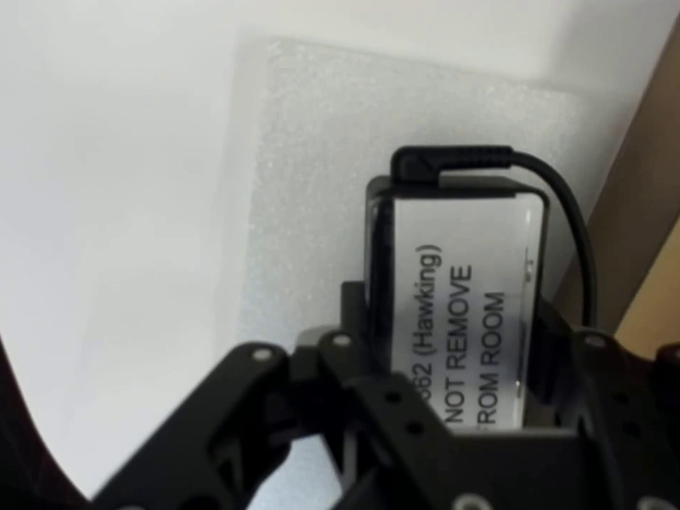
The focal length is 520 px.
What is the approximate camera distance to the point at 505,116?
0.18 m

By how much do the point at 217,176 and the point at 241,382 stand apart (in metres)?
0.10

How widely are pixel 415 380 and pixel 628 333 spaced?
114 mm

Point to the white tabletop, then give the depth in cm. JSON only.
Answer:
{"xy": [94, 212], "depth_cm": 19.1}

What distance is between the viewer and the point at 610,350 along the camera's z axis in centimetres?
12.2

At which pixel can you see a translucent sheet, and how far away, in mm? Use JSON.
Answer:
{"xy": [307, 177], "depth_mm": 186}

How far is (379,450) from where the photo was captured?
8.7 centimetres

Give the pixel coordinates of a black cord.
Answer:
[581,234]

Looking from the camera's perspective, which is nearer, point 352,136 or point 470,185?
point 470,185

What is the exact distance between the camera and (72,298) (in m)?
0.20

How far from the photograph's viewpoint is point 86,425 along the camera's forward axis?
0.23 meters

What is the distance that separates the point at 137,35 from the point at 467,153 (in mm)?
111

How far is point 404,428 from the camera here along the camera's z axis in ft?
0.29

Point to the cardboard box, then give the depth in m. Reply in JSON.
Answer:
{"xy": [661, 171], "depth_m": 0.167}

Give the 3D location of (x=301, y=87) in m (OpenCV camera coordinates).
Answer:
(-0.013, -0.056, 0.173)

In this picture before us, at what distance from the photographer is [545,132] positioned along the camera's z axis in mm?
179

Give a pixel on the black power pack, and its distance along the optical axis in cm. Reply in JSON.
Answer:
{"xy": [450, 277], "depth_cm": 14.6}

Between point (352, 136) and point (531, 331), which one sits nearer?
point (531, 331)

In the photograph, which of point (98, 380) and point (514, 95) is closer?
point (514, 95)

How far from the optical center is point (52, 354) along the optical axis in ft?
0.70

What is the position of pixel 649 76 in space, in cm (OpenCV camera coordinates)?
(10.2, -5.9, 17.3)

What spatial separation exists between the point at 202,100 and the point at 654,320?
0.19m
